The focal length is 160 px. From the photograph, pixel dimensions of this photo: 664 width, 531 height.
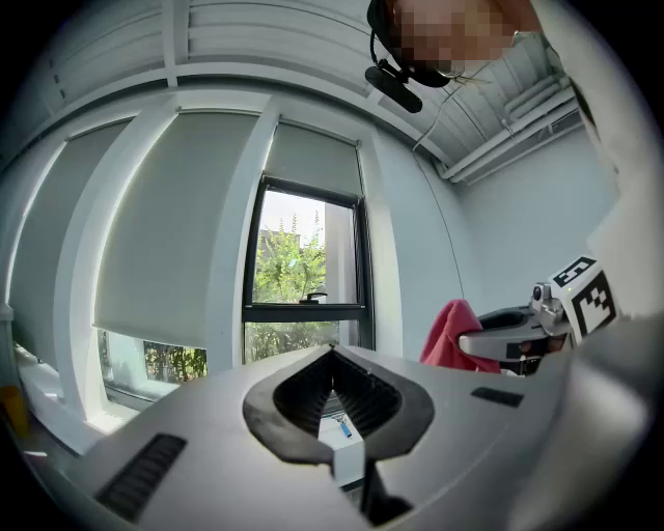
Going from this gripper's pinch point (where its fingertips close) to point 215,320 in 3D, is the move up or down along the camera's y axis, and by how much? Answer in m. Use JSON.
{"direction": "down", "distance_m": 0.122}

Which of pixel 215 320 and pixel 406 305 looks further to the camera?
pixel 406 305

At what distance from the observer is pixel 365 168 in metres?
1.152

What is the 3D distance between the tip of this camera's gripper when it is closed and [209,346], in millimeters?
539

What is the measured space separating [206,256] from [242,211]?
27.0 centimetres

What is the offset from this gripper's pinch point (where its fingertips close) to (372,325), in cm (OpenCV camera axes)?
(26.2, 30.4, 81.8)

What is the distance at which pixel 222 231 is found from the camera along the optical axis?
51.7cm

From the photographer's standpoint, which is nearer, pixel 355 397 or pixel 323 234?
pixel 355 397

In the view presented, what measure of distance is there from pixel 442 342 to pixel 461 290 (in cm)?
129.8

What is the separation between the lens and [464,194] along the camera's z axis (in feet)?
4.804

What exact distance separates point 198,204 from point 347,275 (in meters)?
0.990

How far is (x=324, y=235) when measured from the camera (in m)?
1.104

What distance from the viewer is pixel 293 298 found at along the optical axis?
93.0cm

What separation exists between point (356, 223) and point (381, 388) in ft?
3.674

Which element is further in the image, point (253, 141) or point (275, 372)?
point (253, 141)

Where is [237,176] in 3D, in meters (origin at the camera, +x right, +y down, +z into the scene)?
(-0.419, -0.414, 0.588)

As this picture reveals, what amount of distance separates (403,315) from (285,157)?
4.045 feet

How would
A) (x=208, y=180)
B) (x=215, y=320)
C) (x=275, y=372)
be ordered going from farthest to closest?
(x=208, y=180) > (x=215, y=320) > (x=275, y=372)

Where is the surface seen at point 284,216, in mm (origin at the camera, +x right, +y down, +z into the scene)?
(-302, -349, 997)

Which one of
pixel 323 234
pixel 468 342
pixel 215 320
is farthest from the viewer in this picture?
pixel 323 234

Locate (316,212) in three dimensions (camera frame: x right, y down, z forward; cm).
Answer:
(-9.5, -41.4, 111.1)

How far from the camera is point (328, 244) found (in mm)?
1107

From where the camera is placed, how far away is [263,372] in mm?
68

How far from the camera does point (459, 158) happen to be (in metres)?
1.291

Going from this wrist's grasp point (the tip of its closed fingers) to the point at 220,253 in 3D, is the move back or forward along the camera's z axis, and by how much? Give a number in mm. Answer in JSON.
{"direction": "forward", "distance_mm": 386}

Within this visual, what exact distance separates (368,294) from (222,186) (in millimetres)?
1046

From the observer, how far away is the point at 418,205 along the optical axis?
3.417 ft
